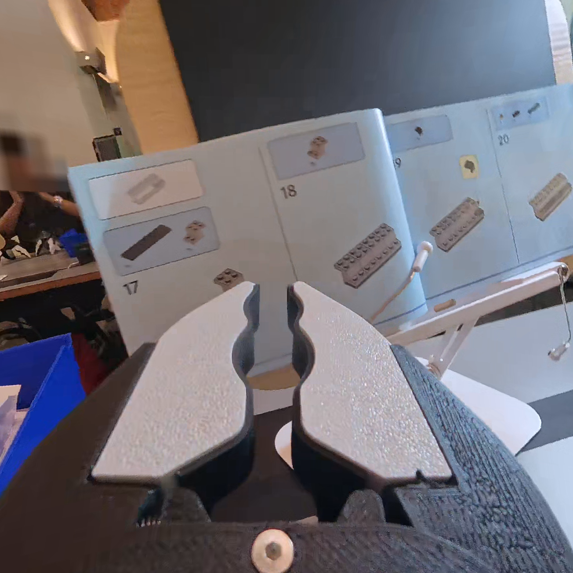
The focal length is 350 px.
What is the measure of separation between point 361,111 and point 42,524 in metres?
0.223

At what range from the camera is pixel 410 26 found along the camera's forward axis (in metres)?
0.245

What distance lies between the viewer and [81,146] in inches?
150.65

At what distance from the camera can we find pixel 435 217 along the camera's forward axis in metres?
0.246

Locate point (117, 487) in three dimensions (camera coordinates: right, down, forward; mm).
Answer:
(-30, 36, 58)

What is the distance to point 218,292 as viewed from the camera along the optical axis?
0.627ft

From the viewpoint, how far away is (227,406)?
0.075 metres

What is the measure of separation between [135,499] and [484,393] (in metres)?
0.410

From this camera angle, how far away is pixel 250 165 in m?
0.193

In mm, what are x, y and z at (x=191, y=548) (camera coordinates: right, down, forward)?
(-14, 37, 47)

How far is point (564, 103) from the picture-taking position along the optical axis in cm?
29.3

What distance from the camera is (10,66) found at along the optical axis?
3490mm

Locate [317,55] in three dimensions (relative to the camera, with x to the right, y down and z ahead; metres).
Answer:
(0.017, -0.134, 0.221)

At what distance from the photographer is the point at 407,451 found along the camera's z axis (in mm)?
67
